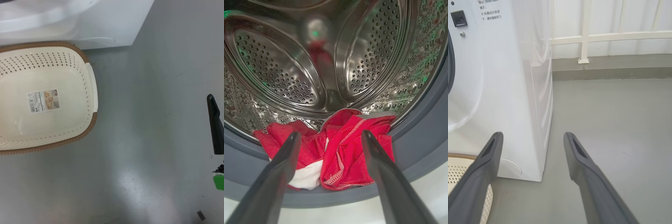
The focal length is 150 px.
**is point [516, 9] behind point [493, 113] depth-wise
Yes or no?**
No

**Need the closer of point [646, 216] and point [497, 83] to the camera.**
Point [497, 83]

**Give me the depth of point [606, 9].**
About 1.069 m

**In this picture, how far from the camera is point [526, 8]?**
About 0.258 m

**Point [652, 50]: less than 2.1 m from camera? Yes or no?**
Yes

